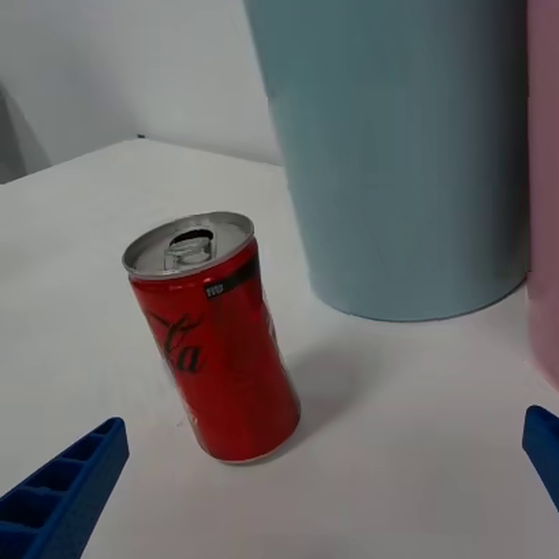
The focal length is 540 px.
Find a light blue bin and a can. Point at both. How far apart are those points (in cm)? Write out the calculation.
Light blue bin: pixel (388, 28), depth ≈ 22.6 cm
Can: pixel (204, 294), depth ≈ 19.4 cm
Gap across the image ≈ 13.2 cm
Depth gap = 22.6 − 19.4 = 3.2 cm
Straight-line distance = √(gap across the image² + depth gap²) = √(13.2² + 3.2²) = 13.6 cm
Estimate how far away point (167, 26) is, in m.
0.640
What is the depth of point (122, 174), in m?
0.675
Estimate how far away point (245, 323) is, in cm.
20.9
